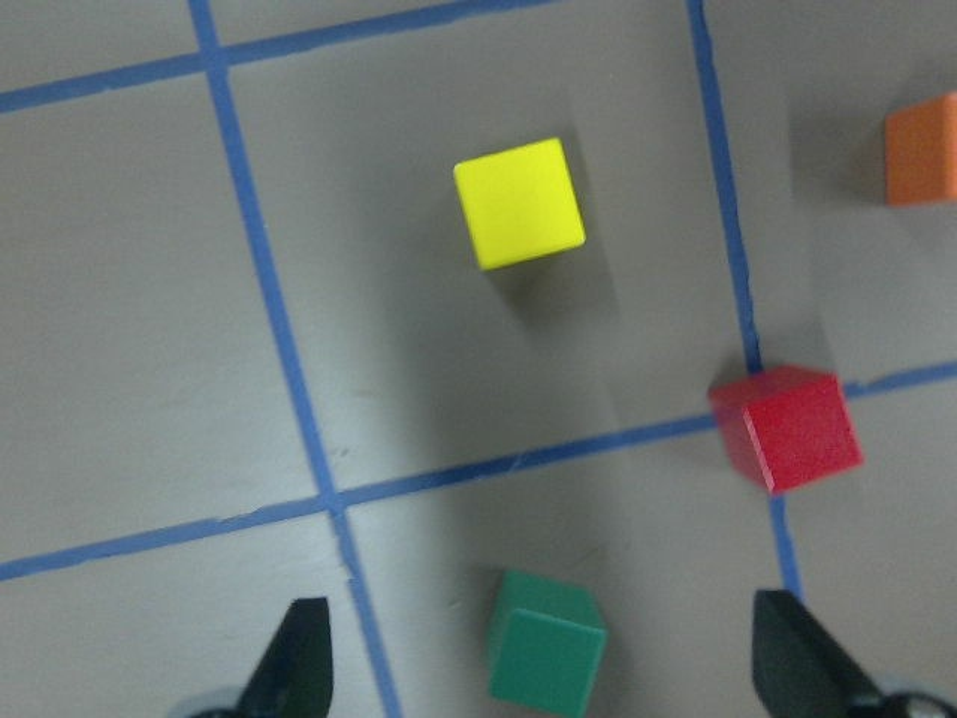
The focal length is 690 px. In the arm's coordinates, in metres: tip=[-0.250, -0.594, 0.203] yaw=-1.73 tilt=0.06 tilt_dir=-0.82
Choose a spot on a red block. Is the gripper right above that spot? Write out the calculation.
Red block: pixel (782, 418)
Where the gripper would land: (493, 443)
Offset right in the picture ≈ 0.135 m
Offset up in the picture ≈ 0.017 m
Picture right, in the arm's axes = (cos(yaw), sin(yaw)) = (cos(-1.73), sin(-1.73)) = (-0.159, -0.987)
Picture up, in the arm's axes = (-sin(yaw), cos(yaw)) = (0.987, -0.159)
Move = offset right · picture right + offset up · picture up = 0.135 · (-0.159, -0.987) + 0.017 · (0.987, -0.159) = (-0.005, -0.136) m
Target = tip + move = (-0.250, -0.594) + (-0.005, -0.136) = (-0.255, -0.730) m
Distance to move = √((-0.005)² + (-0.136)²) = 0.136 m
Lined up (within 0.02 m)? 0.136 ≥ 0.02, so no
